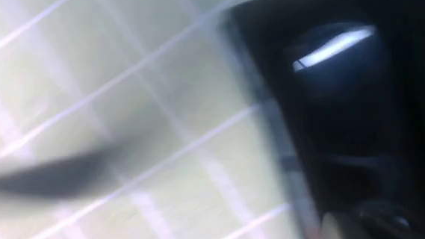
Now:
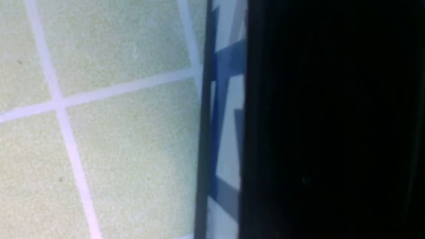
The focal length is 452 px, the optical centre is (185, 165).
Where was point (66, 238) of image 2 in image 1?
[221, 217]
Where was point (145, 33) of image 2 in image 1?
[233, 91]
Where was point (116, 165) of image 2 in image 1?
[237, 168]
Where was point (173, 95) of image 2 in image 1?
[259, 119]
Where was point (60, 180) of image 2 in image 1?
[209, 185]
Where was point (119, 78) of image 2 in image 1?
[226, 119]
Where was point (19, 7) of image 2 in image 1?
[166, 100]
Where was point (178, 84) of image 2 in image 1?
[260, 112]
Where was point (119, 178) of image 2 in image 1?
[242, 175]
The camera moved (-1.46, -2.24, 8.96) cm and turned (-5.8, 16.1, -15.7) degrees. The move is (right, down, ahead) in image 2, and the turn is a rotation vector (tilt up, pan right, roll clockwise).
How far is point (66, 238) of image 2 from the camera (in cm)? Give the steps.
In image 1: (221, 217)
Lens distortion: small
With the camera's turn undone = (221, 217) rotated by (5.8, -16.1, 15.7) degrees = (85, 162)
Parallax in y = 162 - 238 = -76 px
Pixels from centre = 162 - 165 = -3 px
Depth = (focal length * move down - pixels from centre * move ahead) / parallax = (452 * (-2.24) - (-3) * 8.96) / (-76) = (-1012.48 - (-26.88)) / (-76) = -985.6 / (-76) = 13.0 cm
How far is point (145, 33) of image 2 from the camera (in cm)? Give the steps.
In image 1: (233, 91)
Lens distortion: small
With the camera's turn undone = (233, 91) rotated by (5.8, -16.1, 15.7) degrees = (131, 42)
Parallax in x = 131 - 145 = -14 px
Pixels from centre = 131 - 185 = -54 px
Depth = (focal length * move right - pixels from centre * move ahead) / parallax = (452 * (-1.46) - (-54) * 8.96) / (-14) = (-659.92 - (-483.84)) / (-14) = -176.08 / (-14) = 12.6 cm
